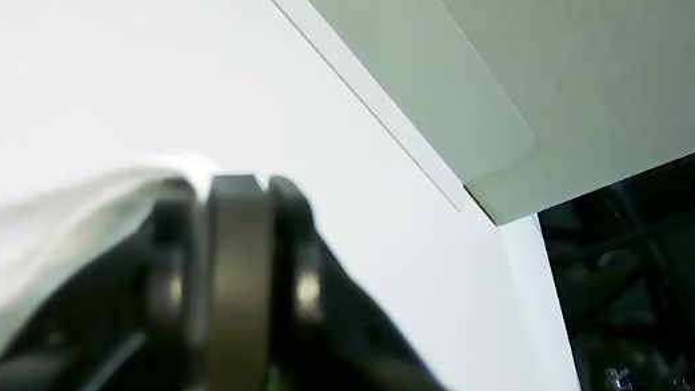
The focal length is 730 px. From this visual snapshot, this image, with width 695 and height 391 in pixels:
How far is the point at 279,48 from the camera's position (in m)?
0.554

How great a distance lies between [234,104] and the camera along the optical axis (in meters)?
0.463

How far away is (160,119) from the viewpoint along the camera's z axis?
15.49 inches

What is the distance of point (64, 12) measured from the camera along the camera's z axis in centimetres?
36.6

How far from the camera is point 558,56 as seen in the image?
2.389 ft

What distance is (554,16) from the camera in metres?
0.699

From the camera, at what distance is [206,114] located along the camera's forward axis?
432 millimetres
